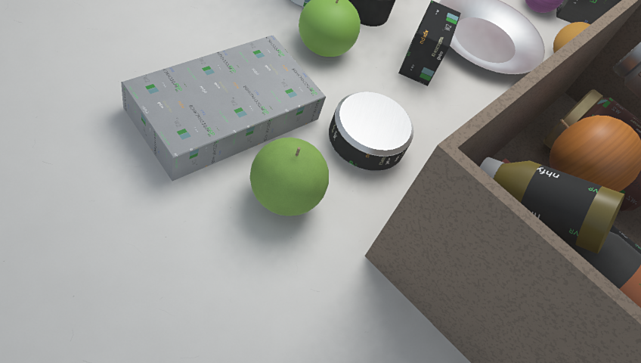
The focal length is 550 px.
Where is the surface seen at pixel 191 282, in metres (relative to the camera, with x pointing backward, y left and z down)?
(-0.459, 0.107, 0.084)

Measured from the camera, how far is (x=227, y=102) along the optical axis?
0.528 metres

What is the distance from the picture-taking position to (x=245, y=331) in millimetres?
447

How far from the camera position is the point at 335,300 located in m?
0.480

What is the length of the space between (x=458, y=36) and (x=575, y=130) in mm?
281

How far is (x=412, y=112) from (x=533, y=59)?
0.209 metres

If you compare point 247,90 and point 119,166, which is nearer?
point 119,166

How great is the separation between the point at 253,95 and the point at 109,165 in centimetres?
15.0

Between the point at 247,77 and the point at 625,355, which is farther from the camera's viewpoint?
the point at 247,77

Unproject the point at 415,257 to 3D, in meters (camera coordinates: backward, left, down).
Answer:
(-0.458, -0.079, 0.063)

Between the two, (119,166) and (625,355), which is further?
(119,166)

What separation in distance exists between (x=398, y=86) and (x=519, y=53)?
0.200m

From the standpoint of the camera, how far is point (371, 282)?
49.8 cm

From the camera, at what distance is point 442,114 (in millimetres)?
644

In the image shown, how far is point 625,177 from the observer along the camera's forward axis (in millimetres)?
476

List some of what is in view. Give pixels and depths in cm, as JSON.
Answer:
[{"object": "bottle", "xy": [560, 200], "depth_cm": 38.6}, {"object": "plate", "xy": [496, 36], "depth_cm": 74.8}]

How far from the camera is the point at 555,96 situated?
0.658 metres

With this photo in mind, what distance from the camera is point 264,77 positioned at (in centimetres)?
55.8
